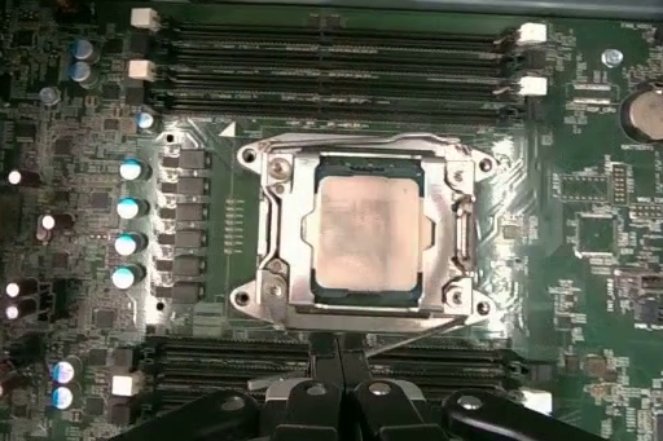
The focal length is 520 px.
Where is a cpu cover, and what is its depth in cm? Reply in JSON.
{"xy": [452, 237], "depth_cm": 19.6}
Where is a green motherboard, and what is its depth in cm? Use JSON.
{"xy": [618, 232], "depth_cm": 20.3}
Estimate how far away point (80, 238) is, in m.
0.202
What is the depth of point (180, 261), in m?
0.195
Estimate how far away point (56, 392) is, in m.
0.188
